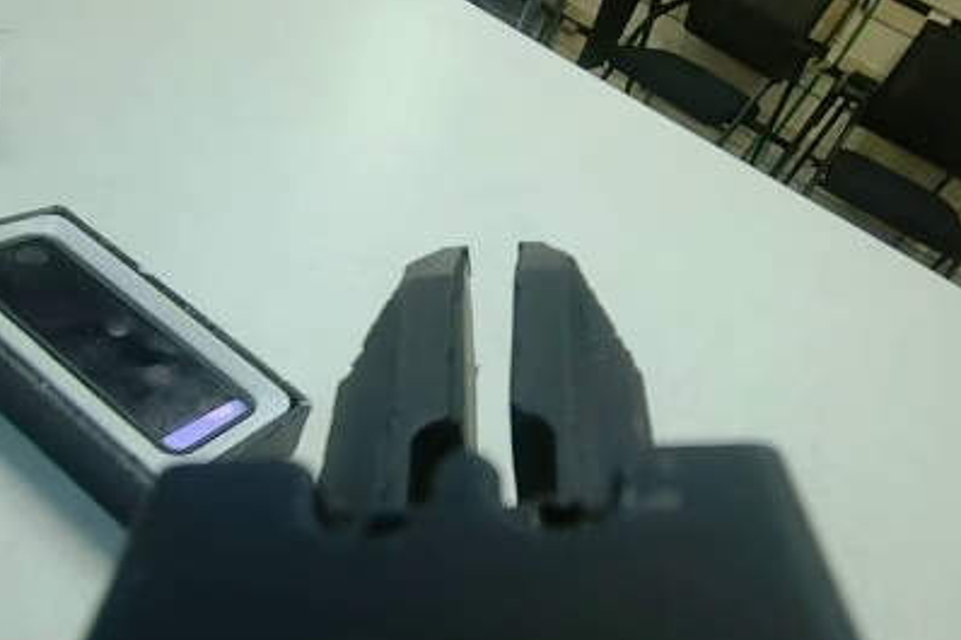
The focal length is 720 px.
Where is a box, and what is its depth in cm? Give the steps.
Position in the image: (88, 361)
Opposite edges: (27, 432), (153, 277)
Apparent size = √((153 - 27)² + (432 - 277)²) = 200 px
Real size ≈ 5.2 cm
Distance = focal length × real size / apparent size = 720 × 5.2 / 200 = 18.7 cm
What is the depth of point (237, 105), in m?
0.364
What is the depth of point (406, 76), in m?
0.481
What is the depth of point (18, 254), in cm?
19.9
